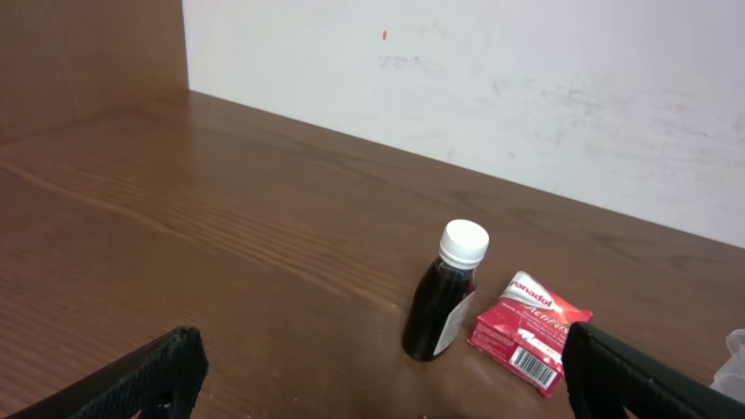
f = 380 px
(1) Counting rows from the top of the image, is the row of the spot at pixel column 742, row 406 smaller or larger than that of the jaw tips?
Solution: larger
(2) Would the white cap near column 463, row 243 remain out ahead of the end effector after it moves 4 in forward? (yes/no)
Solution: yes
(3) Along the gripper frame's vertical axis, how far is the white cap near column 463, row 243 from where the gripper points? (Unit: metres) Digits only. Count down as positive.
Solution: 0.052
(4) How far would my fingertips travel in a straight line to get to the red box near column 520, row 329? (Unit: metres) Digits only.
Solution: 0.231
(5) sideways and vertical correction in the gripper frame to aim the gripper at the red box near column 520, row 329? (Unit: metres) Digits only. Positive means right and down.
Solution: (0.113, 0.137)
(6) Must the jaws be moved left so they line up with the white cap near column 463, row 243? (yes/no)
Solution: no
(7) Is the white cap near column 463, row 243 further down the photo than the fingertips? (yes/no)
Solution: no
